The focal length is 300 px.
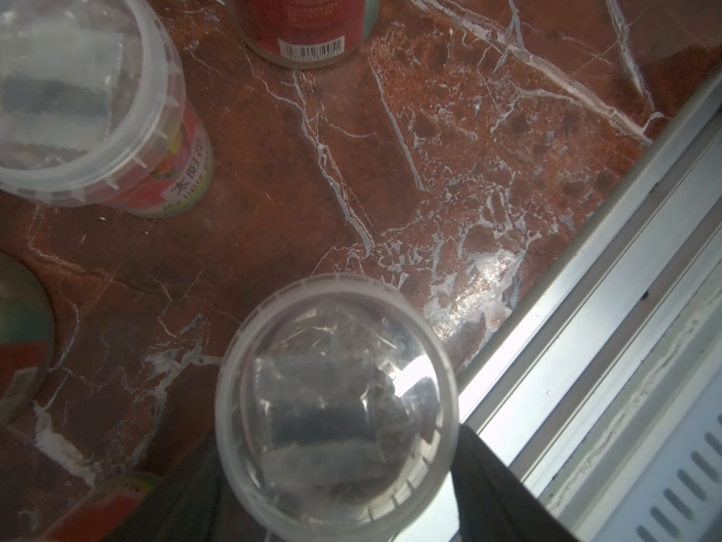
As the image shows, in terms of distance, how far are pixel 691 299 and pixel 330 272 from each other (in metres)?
0.187

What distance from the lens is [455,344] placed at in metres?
0.156

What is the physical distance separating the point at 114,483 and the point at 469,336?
0.173 metres

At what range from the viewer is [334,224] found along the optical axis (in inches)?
6.02

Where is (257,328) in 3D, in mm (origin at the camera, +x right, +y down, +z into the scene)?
(-29, 15, 83)

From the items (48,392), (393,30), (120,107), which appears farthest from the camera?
(393,30)

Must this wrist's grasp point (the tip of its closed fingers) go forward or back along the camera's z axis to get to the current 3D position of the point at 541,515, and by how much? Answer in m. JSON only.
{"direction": "back", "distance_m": 0.031}

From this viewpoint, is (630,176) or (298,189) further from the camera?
(630,176)

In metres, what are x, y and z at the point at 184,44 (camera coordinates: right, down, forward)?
(-0.092, -0.111, 0.151)

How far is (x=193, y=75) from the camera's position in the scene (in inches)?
5.90

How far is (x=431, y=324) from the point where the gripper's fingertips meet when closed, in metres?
0.077

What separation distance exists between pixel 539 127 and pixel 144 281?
0.216m

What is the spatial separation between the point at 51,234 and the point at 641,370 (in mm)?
298

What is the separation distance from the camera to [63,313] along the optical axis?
13.4 centimetres

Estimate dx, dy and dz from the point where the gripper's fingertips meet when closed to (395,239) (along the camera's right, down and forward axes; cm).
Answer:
(2.5, -6.5, 6.1)

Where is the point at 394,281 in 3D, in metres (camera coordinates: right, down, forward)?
(0.016, 0.005, 0.155)

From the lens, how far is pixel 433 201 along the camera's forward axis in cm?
16.0

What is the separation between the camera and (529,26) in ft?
0.573

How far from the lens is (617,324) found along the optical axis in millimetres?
167

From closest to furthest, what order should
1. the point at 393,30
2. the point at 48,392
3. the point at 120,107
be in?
the point at 120,107 < the point at 48,392 < the point at 393,30

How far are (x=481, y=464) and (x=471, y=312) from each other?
0.289 ft

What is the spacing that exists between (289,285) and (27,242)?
127 millimetres

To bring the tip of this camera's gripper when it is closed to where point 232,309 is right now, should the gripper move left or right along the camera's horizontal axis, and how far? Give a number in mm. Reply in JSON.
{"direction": "left", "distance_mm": 56}

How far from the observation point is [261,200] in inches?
5.88

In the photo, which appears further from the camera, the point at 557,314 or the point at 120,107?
the point at 557,314

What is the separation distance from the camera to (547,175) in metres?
0.169

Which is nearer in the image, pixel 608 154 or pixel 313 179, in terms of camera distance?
pixel 313 179
